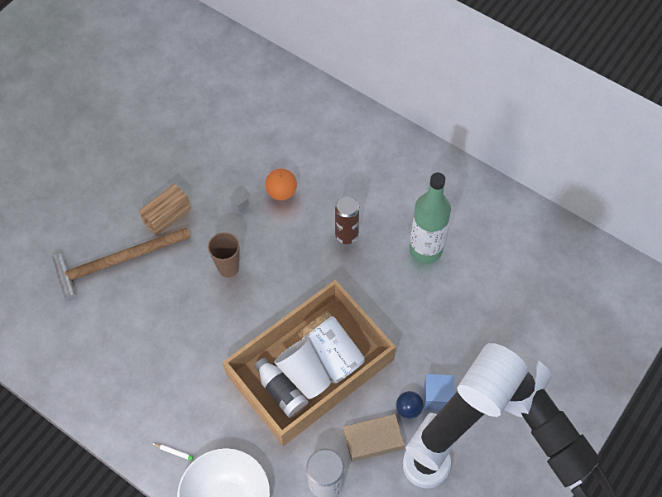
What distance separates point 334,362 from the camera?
193.6 centimetres

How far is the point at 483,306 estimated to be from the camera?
2.096 meters

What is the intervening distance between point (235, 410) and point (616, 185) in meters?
0.938

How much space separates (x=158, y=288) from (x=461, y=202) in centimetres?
72.3

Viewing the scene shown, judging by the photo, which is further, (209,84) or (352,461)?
(209,84)

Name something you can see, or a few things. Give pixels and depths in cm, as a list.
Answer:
- cup (223,250): 212.2 cm

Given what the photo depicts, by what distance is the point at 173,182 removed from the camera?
88.69 inches

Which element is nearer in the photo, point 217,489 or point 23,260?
point 217,489

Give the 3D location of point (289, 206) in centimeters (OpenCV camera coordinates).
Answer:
(-9.8, -9.8, 221.9)

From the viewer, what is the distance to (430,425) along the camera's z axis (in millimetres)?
1680

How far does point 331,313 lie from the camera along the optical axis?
2089 millimetres

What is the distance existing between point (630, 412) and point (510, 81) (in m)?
1.339

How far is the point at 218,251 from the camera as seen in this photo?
2.111 metres

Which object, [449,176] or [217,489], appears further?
[449,176]

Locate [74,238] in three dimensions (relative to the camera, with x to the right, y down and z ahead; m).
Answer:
(-0.590, -0.022, 2.185)

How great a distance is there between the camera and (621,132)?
6.203 ft

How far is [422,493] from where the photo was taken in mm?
1908

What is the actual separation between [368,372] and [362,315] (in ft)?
0.397
